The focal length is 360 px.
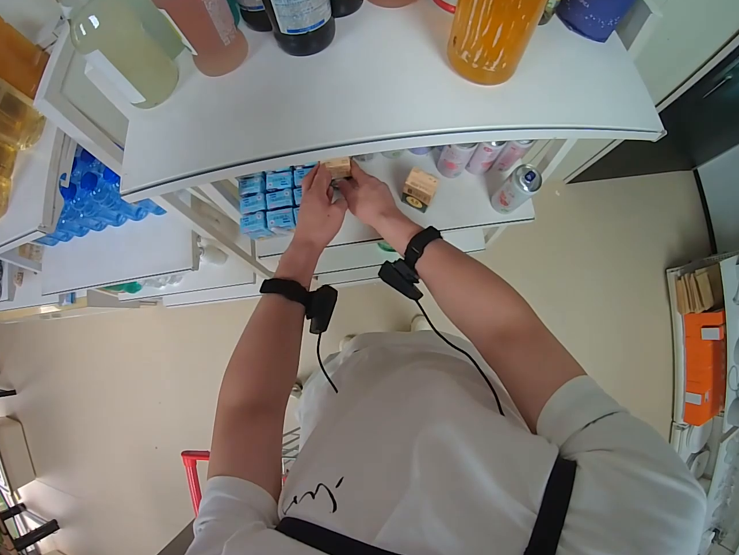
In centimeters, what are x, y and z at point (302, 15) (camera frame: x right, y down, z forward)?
(-5.5, -21.8, 23.4)

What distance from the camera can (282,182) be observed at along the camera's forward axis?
62.9cm

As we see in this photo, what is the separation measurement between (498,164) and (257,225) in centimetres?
49.5

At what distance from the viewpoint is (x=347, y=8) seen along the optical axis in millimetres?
294

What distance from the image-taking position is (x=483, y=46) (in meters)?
0.23

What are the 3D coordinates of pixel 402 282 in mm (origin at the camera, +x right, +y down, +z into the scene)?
(47, 8, 504)

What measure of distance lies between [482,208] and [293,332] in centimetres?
45.7

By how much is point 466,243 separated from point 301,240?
0.72 meters

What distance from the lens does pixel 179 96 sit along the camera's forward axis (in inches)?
11.36

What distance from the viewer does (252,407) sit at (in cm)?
38.0

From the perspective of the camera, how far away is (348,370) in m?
0.50

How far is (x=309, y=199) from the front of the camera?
1.769ft

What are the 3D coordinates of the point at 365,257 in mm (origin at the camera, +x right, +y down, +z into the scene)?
(-17, -76, 1387)

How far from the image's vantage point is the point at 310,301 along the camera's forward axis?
0.51 meters

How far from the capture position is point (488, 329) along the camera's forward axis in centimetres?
40.9

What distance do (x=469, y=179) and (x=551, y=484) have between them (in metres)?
0.62

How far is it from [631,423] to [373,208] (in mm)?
445

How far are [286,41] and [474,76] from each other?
18.1 centimetres
